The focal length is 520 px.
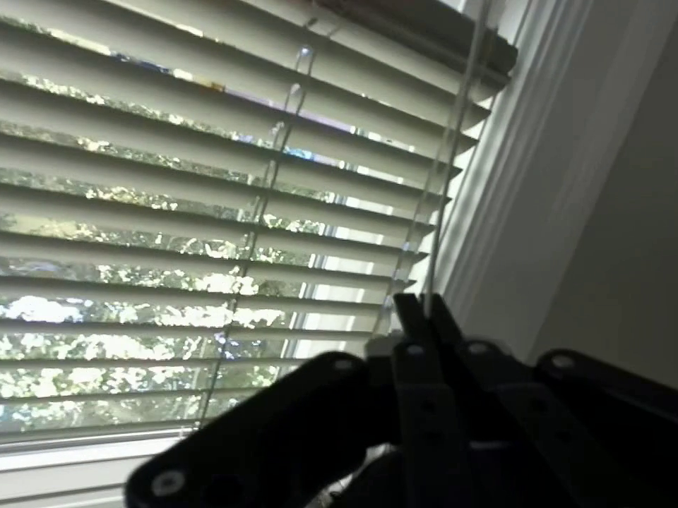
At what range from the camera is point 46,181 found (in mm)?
269

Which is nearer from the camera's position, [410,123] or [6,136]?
[6,136]

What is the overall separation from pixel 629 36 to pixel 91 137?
321mm

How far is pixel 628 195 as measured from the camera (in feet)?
1.31

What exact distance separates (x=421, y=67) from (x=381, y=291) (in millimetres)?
158

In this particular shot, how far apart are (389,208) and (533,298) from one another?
0.12 m

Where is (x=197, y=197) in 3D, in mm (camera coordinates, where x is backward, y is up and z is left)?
(-292, 32, 80)

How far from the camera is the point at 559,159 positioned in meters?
0.34

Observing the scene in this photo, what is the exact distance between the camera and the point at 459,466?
81mm

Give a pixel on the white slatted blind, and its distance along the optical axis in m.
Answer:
(140,226), 0.281 m

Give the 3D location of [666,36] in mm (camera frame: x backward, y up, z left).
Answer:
(-342, 141, -212)

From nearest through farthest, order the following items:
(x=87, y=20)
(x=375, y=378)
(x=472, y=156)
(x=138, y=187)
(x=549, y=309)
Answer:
(x=375, y=378)
(x=87, y=20)
(x=138, y=187)
(x=472, y=156)
(x=549, y=309)

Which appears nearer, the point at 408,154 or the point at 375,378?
the point at 375,378

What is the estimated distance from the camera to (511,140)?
32.1 centimetres

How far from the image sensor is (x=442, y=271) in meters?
0.36

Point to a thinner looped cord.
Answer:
(273,169)

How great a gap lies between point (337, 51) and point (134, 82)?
0.11 m

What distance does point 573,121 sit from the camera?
32.9cm

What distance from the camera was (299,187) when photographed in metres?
0.32
